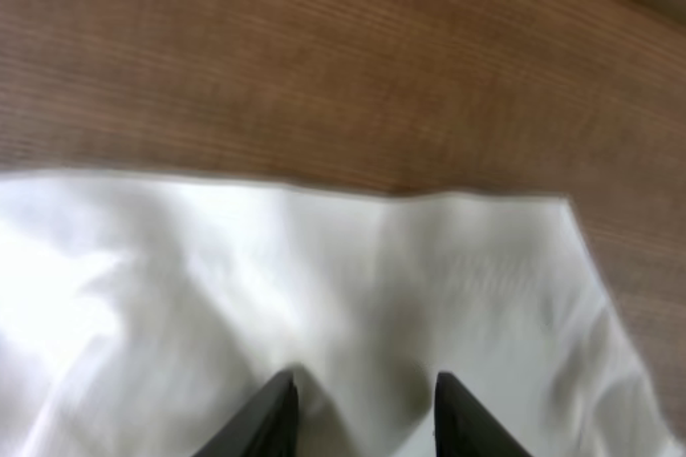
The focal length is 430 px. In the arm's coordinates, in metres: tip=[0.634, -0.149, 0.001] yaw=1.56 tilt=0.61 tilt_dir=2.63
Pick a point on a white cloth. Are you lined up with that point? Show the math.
White cloth: pixel (142, 290)
Spot straight below the gripper: (352, 382)
Offset right in the picture ≈ -0.046 m
Offset up in the picture ≈ 0.023 m
Picture right, in the arm's axes = (cos(yaw), sin(yaw)) = (cos(1.56), sin(1.56)) = (0.011, 1.000)
Picture up, in the arm's axes = (-sin(yaw), cos(yaw)) = (-1.000, 0.011)
Move = offset right × picture right + offset up × picture up = -0.046 × (0.011, 1.000) + 0.023 × (-1.000, 0.011) = (-0.024, -0.046) m
New position = tip + move = (0.634, -0.149) + (-0.024, -0.046) = (0.610, -0.195) m
Length of the move = √((-0.024)² + (-0.046)²) = 0.052 m
Lined up (within 0.02 m)? 0.052 ≥ 0.02, so no
